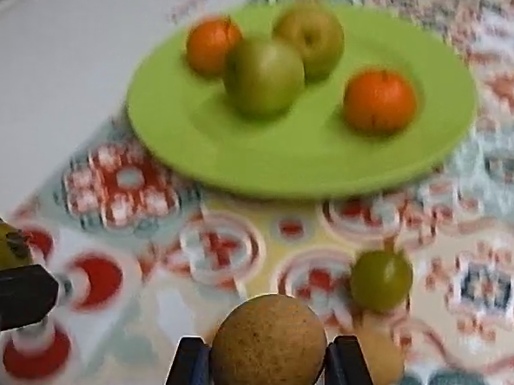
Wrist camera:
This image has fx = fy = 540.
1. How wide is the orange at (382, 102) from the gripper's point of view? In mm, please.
It's about 41 millimetres across.
